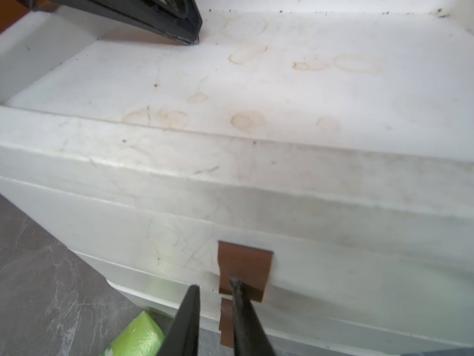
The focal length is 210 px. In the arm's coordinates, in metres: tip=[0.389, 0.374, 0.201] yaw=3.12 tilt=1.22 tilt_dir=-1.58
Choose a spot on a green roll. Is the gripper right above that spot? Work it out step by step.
Green roll: pixel (131, 351)
Where the gripper would land: (216, 295)
Offset right in the image ≈ -0.087 m
Offset up in the image ≈ -0.006 m
Image right, in the arm's axes = (cos(yaw), sin(yaw)) = (cos(3.12), sin(3.12)) = (-1.000, 0.022)
Image up, in the arm's axes = (-sin(yaw), cos(yaw)) = (-0.022, -1.000)
Move = offset right · image right + offset up · image up = -0.087 · (-1.000, 0.022) + (-0.006) · (-0.022, -1.000) = (0.087, 0.004) m
New position = tip + move = (0.389, 0.374) + (0.087, 0.004) = (0.476, 0.378) m
Length of the move = √(0.087² + 0.004²) = 0.087 m
Lined up (within 0.02 m)? 0.087 ≥ 0.02, so no
